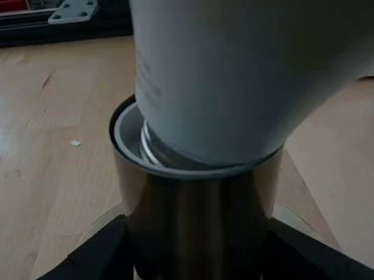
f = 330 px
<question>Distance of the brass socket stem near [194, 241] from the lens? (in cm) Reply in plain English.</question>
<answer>The brass socket stem near [194, 241] has a depth from the camera of 7.5 centimetres.</answer>
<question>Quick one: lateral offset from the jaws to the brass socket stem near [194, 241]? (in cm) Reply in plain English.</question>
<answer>Relative to the jaws, the side-to-side position of the brass socket stem near [194, 241] is 0.3 centimetres left.</answer>
